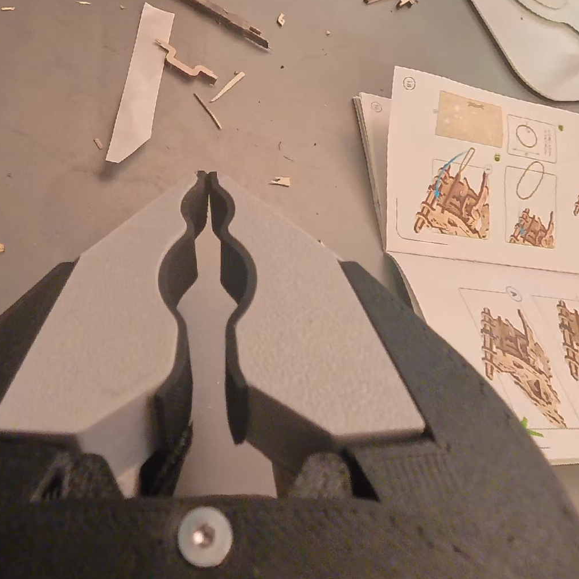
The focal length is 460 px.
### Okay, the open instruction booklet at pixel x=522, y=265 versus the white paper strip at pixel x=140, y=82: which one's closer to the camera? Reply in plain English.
When the open instruction booklet at pixel x=522, y=265 and the white paper strip at pixel x=140, y=82 are compared by distance to the camera, the closer is the white paper strip.

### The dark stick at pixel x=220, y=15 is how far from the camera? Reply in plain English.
The dark stick at pixel x=220, y=15 appears at a camera distance of 207 millimeters.

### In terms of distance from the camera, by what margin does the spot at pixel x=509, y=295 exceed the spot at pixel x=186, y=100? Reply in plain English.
Compared with the spot at pixel x=186, y=100, the spot at pixel x=509, y=295 is farther from the lens by 43 millimeters.

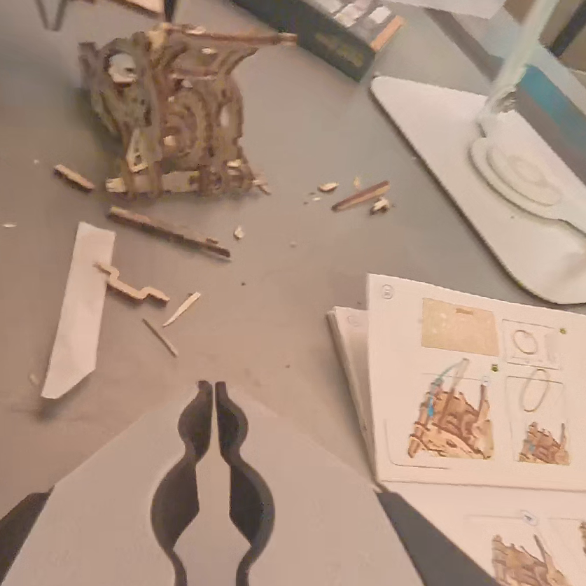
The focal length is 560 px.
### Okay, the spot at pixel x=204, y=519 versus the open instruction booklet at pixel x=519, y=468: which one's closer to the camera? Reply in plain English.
When the spot at pixel x=204, y=519 and the open instruction booklet at pixel x=519, y=468 are compared by distance to the camera, the closer is the spot at pixel x=204, y=519.

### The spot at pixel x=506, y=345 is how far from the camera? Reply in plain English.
The spot at pixel x=506, y=345 appears at a camera distance of 273 millimeters.

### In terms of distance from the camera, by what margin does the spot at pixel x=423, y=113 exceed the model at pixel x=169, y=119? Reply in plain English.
Compared with the model at pixel x=169, y=119, the spot at pixel x=423, y=113 is farther from the lens by 199 millimeters.

